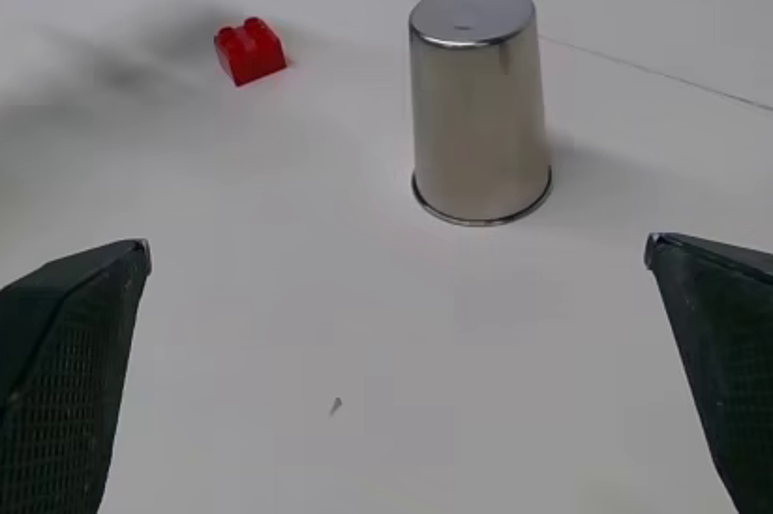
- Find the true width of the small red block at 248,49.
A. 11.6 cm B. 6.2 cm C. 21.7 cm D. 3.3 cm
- D
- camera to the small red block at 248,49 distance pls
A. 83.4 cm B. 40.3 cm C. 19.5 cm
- B
